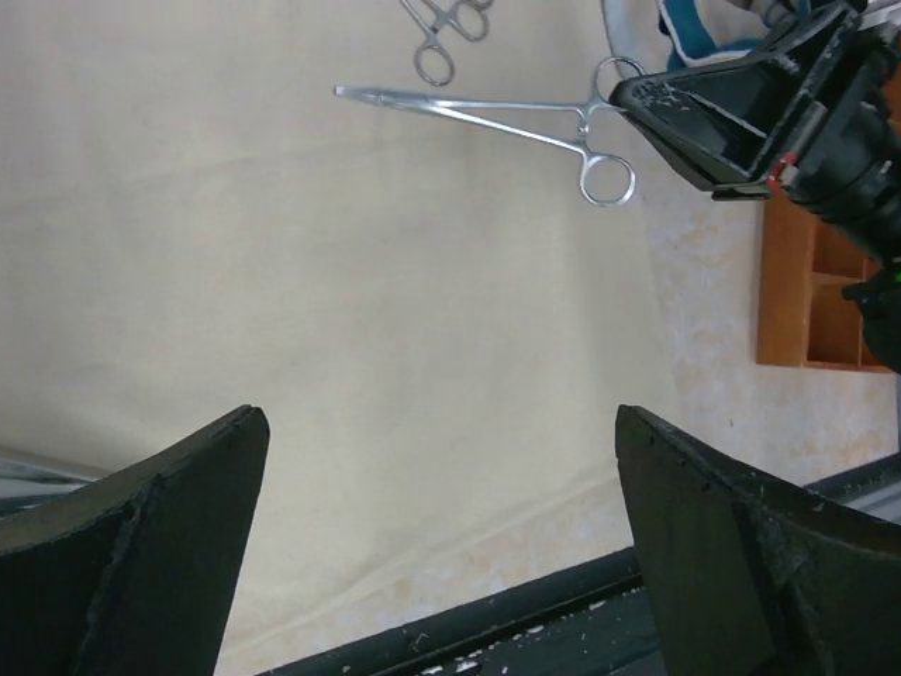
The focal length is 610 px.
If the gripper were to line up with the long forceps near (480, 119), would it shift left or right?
right
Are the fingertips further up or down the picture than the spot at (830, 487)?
up
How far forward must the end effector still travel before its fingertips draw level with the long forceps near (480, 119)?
33.5 cm
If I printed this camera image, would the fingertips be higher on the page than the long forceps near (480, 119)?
no
